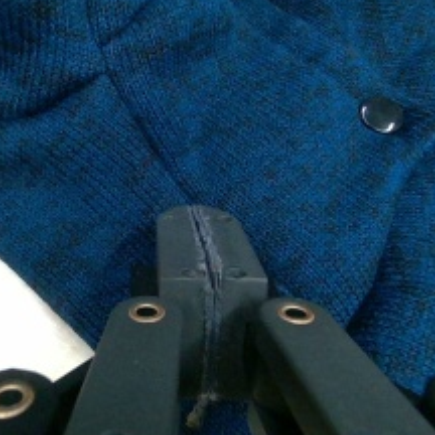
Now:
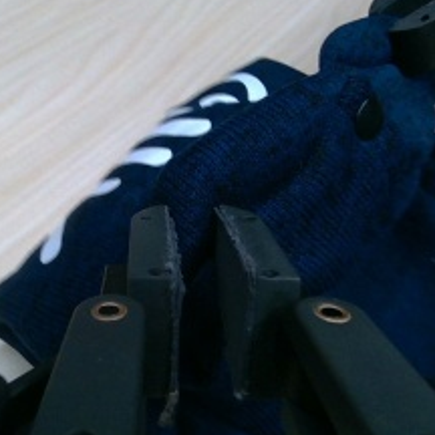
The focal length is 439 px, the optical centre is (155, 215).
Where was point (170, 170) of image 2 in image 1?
moved
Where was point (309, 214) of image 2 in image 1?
moved
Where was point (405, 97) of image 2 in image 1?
moved
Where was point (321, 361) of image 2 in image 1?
on the gripper
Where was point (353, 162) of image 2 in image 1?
moved
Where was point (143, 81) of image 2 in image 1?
out of view
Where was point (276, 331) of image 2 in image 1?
on the gripper
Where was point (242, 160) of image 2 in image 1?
moved
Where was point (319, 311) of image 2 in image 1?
on the gripper
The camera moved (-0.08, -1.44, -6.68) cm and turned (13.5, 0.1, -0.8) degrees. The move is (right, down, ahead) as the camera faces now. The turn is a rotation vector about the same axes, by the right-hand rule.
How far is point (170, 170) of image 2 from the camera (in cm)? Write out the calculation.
In image 1: it moved, so can't triangulate
Depth ≈ 9.2 cm
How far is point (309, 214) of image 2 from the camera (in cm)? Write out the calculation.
In image 1: it moved, so can't triangulate
Depth ≈ 10.1 cm
